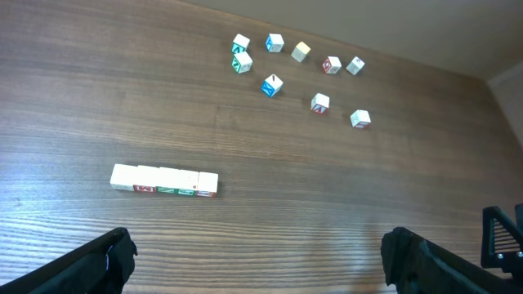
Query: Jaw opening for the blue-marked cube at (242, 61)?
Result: 4.1 cm.
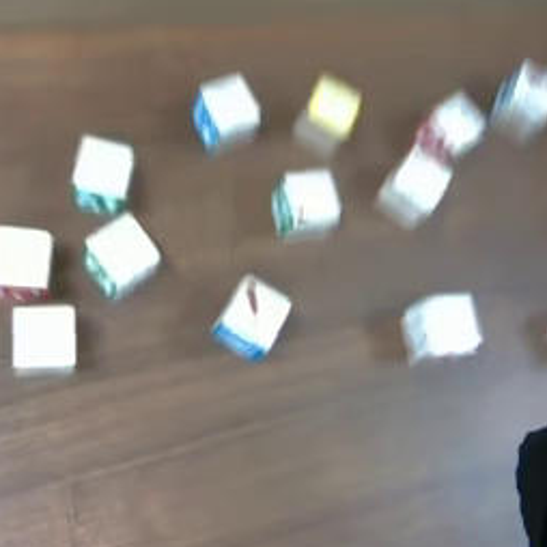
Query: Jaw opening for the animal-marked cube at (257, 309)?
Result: 3.2 cm.
